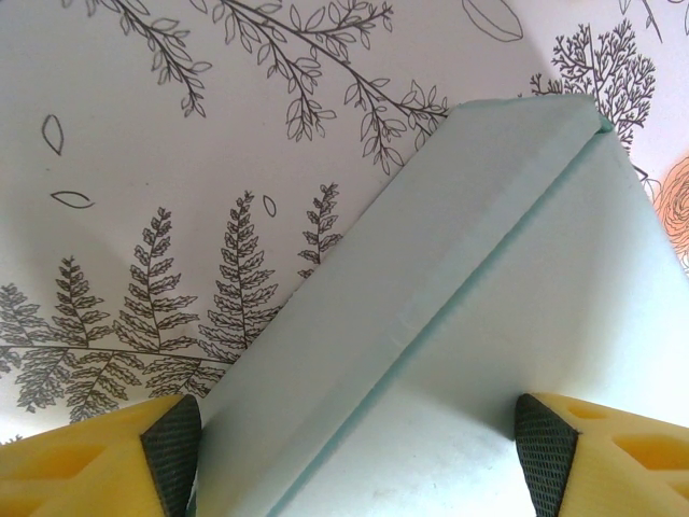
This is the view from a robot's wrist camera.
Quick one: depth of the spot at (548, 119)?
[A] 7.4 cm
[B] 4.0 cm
[A] 7.4 cm
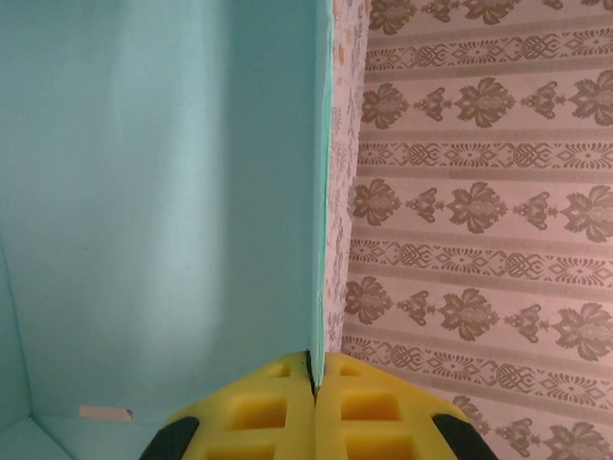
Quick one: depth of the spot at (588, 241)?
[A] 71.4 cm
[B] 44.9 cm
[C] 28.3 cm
[B] 44.9 cm
